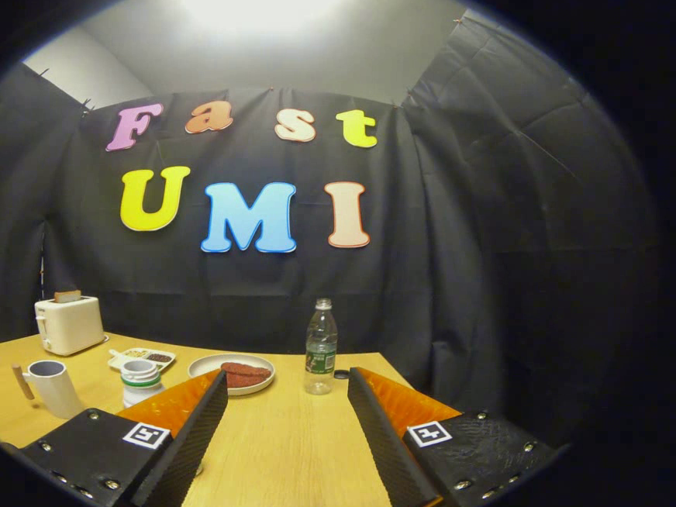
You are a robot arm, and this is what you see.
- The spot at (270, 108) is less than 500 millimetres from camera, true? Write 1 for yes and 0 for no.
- 0
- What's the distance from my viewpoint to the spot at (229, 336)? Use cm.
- 79.4 centimetres.
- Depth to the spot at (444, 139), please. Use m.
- 0.952 metres.
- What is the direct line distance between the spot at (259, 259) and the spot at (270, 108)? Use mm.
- 796 millimetres.
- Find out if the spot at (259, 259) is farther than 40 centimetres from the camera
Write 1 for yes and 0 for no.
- 1
